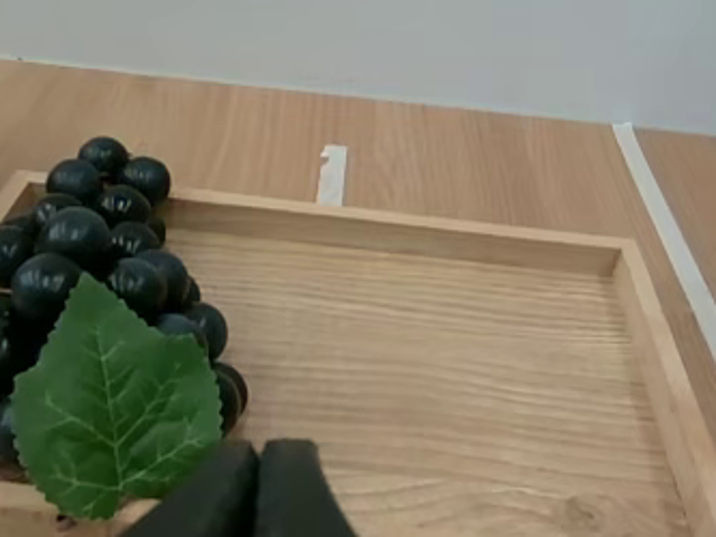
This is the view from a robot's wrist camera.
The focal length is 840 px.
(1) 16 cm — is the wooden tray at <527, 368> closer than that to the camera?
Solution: no
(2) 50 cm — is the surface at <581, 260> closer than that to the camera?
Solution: yes
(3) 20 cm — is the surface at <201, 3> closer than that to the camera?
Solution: no
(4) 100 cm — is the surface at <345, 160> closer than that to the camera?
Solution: yes
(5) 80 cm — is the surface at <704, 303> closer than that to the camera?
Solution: yes
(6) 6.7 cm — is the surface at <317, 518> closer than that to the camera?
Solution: no
